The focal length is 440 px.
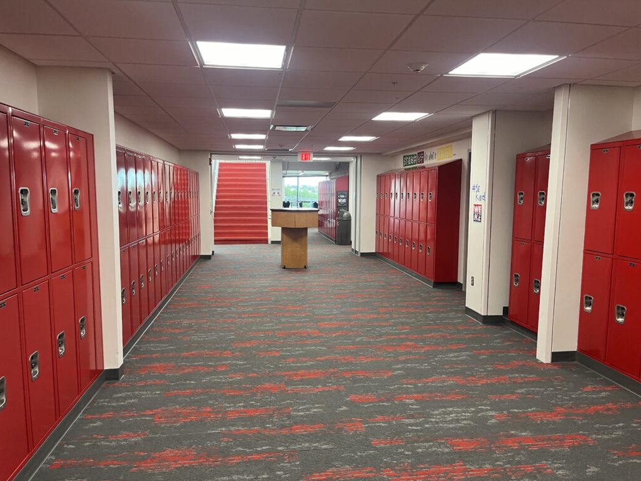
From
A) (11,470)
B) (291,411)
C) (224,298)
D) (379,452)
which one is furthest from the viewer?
(224,298)

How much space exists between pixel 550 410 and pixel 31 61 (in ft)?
16.2

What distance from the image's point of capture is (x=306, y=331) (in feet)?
18.1

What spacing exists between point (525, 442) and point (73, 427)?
3176mm

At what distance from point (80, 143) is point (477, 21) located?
119 inches

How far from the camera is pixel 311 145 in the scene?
9759mm

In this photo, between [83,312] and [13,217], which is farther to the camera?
[83,312]

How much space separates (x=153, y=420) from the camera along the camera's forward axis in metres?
3.27

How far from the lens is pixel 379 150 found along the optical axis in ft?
35.6

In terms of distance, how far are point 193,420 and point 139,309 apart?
7.51 feet

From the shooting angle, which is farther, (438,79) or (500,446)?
(438,79)

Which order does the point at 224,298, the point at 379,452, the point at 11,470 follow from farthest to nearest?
1. the point at 224,298
2. the point at 379,452
3. the point at 11,470

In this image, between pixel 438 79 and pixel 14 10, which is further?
pixel 438 79

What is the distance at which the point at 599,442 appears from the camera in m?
3.00

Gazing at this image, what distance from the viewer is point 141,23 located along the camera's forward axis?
2.70 meters

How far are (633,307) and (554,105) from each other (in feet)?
6.60

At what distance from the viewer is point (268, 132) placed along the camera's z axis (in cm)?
765

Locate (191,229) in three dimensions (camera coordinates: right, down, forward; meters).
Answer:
(-2.79, -0.24, 9.51)

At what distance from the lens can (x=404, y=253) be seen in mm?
9752

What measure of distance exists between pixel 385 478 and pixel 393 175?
846 cm

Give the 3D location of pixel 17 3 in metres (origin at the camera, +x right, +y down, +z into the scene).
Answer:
(-1.64, -1.28, 2.39)

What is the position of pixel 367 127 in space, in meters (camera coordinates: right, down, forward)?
(0.76, -1.80, 7.03)

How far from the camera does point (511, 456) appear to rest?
9.35 ft
